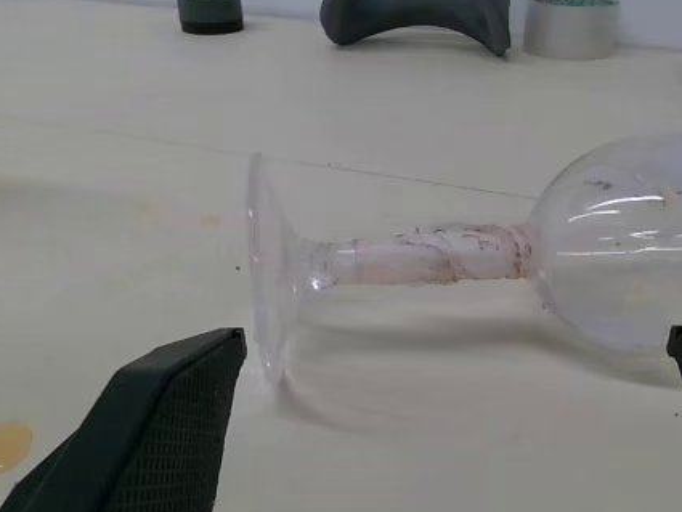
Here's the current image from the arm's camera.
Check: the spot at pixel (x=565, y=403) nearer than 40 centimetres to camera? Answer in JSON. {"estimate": true}
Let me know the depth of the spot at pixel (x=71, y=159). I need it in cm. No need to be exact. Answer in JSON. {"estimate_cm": 37}
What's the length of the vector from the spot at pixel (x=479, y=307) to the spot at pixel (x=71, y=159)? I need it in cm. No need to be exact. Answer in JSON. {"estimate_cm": 26}
